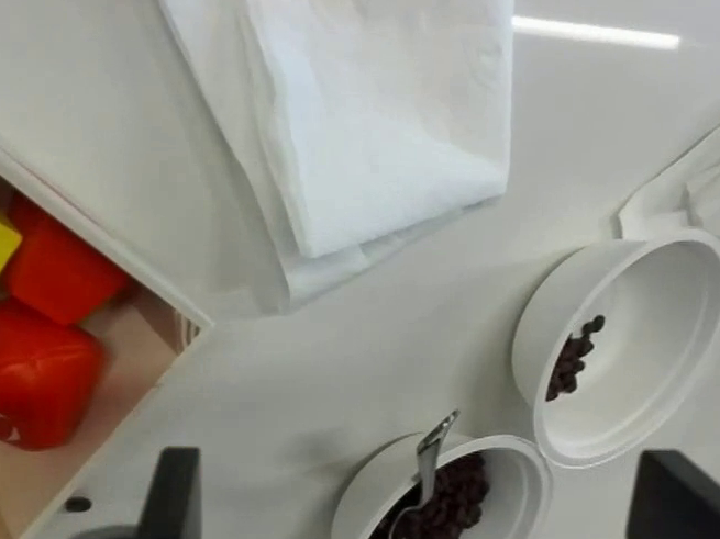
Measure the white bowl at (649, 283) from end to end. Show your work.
True size: about 13.9 cm
Edges: (547, 456), (672, 233)
Size in the image = sqrt((672 - 547)^2 + (456 - 233)^2) = 256 px
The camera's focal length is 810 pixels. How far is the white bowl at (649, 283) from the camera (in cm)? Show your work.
Distance = focal length * true size / size in the image = 810 * 13.9 / 256 = 44.0 cm
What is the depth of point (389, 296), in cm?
42.0
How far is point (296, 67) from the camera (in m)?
0.31
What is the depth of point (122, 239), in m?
0.33
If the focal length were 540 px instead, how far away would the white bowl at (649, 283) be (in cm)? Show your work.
Distance = focal length * true size / size in the image = 540 * 13.9 / 256 = 29.3 cm
